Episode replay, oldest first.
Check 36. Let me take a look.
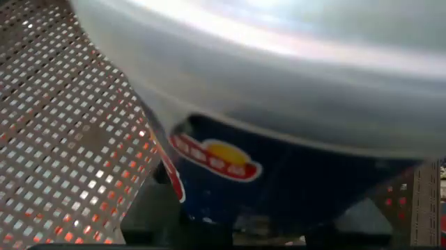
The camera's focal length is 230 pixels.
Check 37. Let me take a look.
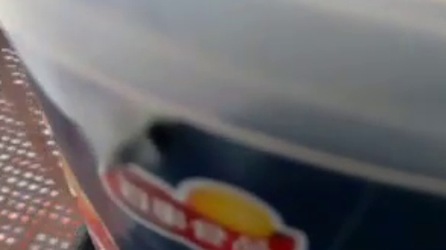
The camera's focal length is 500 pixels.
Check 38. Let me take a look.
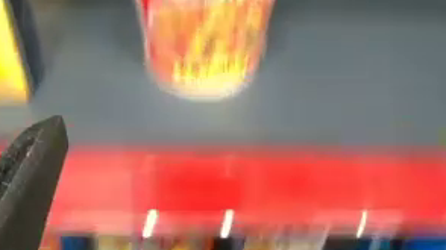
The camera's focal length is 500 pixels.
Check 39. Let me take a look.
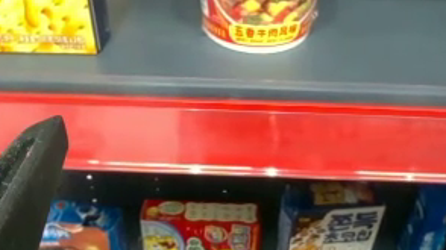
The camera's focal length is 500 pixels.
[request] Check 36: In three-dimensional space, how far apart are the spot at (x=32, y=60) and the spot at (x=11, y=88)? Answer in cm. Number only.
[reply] 4
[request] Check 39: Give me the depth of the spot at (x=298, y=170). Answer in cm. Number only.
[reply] 27
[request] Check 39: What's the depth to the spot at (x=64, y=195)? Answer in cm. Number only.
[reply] 62
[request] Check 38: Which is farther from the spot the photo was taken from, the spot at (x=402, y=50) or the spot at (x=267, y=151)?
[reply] spot at (x=402, y=50)
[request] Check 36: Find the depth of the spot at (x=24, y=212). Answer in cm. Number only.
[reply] 21
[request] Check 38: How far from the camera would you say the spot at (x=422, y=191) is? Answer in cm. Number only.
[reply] 27
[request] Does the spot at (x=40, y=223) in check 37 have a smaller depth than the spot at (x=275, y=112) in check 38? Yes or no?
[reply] no
